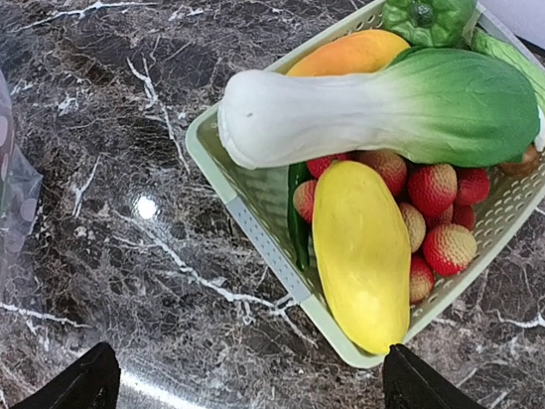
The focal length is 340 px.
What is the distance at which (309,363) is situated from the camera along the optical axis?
276mm

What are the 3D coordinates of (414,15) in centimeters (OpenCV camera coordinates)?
(11.4, -14.6, 22.3)

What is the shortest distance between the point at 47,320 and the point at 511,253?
486 millimetres

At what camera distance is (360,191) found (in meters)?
0.18

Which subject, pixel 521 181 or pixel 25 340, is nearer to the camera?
pixel 521 181

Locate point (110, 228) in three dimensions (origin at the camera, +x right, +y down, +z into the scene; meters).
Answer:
(-0.160, 0.025, 0.311)

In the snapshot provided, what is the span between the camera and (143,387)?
279mm

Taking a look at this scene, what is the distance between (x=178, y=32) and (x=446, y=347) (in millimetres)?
436

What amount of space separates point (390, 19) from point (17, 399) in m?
0.56

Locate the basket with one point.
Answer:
(240, 189)

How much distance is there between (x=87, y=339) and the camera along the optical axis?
0.29 m

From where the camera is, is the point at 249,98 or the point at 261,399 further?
the point at 261,399

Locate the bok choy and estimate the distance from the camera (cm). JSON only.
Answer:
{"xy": [378, 115], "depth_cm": 18.1}

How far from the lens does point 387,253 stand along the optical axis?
0.17 m

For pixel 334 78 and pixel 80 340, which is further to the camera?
pixel 80 340

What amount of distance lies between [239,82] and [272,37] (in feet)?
0.71

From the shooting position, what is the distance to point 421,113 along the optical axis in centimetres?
18.3

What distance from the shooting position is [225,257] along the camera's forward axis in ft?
0.98

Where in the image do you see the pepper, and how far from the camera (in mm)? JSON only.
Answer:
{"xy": [428, 0], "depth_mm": 206}

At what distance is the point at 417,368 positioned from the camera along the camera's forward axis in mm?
78
